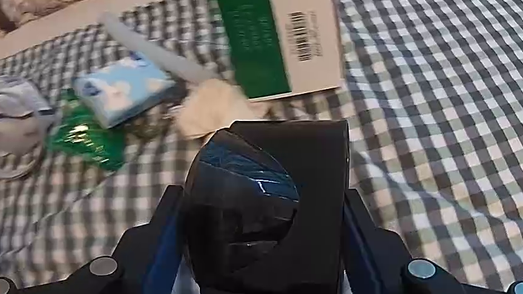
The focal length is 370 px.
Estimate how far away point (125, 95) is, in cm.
29.3
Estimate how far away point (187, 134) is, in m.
0.26
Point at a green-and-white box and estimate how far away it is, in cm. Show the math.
Location: (274, 0)
Edges: (226, 33), (335, 14)
Span in the image = sqrt((335 - 226)^2 + (33 - 14)^2) = 111 px
True span ≈ 7.2 cm
Depth = focal length * true span / span in the image = 370 * 7.2 / 111 = 24.0 cm
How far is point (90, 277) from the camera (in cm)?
7.0
